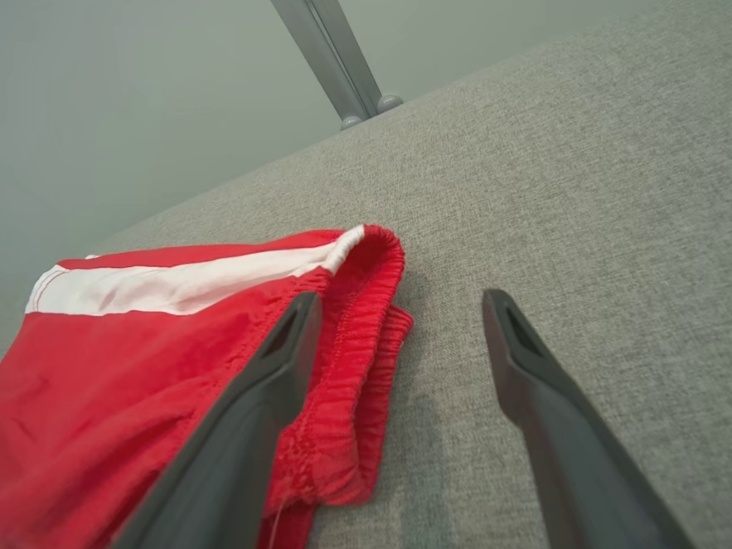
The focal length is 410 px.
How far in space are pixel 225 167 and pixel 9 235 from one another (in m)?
0.408

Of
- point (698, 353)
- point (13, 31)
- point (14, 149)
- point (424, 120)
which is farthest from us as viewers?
point (14, 149)

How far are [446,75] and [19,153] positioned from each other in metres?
0.613

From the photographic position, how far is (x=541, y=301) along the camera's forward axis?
138 millimetres

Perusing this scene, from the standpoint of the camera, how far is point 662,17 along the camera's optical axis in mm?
211

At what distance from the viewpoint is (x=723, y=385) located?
0.102 m

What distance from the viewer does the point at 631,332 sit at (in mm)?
119

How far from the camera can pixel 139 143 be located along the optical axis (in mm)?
586

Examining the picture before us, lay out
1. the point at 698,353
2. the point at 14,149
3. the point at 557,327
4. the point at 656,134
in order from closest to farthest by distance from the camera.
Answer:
the point at 698,353 < the point at 557,327 < the point at 656,134 < the point at 14,149

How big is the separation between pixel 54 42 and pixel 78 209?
262 millimetres

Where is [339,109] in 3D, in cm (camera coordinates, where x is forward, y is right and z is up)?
(56.6, -3.6, 23.0)

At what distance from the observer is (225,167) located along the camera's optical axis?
619 millimetres

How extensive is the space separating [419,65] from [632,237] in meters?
0.471

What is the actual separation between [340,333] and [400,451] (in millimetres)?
43

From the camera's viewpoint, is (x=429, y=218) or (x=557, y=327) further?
(x=429, y=218)

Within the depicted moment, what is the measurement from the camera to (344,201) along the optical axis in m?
0.227

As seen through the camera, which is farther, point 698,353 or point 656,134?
point 656,134

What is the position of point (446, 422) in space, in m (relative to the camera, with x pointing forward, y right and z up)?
(0.127, 0.025, -0.046)

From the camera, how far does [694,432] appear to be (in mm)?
99

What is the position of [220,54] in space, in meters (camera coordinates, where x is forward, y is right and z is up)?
(0.506, -0.179, 0.273)

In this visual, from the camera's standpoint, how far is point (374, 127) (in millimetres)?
283

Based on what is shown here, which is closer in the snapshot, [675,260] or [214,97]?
[675,260]

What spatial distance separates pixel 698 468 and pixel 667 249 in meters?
0.069
